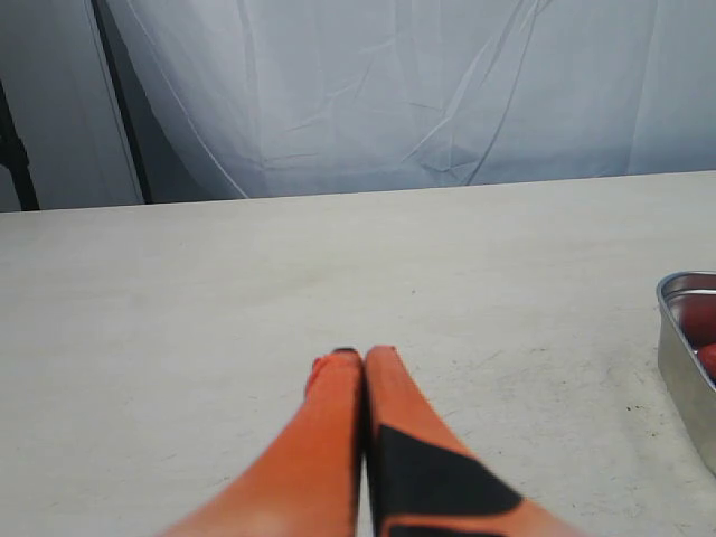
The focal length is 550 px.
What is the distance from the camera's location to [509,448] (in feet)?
1.14

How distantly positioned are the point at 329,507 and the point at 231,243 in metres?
0.56

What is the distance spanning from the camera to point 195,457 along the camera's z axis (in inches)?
13.86

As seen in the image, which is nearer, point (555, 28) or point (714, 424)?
point (714, 424)

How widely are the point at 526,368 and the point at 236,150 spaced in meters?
0.50

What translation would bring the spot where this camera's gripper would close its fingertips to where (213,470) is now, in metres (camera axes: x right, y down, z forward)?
(-0.090, 0.108, 0.222)

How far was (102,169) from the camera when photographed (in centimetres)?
81.0

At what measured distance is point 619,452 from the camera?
0.34 meters

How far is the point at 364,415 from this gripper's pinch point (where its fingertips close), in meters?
0.02

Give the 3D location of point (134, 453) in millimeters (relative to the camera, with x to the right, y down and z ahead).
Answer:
(-142, 135, 357)

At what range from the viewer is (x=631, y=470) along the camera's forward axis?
0.33 meters

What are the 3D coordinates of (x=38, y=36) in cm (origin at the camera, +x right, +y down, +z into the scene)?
(-40.9, -26.7, 71.7)

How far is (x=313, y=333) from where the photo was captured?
1.489 feet

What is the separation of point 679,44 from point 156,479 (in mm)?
741

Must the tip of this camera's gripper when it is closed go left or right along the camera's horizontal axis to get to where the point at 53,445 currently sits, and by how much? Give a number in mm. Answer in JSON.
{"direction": "left", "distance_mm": 201}

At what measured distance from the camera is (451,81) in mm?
706

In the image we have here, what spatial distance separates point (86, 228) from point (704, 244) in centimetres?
66.9

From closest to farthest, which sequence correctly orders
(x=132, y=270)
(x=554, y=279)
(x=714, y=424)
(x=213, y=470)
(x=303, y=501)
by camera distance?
(x=303, y=501)
(x=714, y=424)
(x=213, y=470)
(x=554, y=279)
(x=132, y=270)

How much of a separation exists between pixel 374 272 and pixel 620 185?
360 mm

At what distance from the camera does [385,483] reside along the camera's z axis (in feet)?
0.23

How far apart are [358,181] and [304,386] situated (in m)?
0.41

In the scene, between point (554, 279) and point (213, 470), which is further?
point (554, 279)

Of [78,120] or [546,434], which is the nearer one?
[546,434]

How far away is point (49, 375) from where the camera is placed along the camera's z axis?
1.403 ft

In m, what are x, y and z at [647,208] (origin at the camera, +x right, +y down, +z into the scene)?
(0.329, -0.039, 0.628)

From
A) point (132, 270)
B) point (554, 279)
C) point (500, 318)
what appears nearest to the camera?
point (500, 318)

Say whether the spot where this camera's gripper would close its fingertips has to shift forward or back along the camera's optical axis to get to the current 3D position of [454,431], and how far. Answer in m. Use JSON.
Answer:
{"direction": "forward", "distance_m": 0.239}
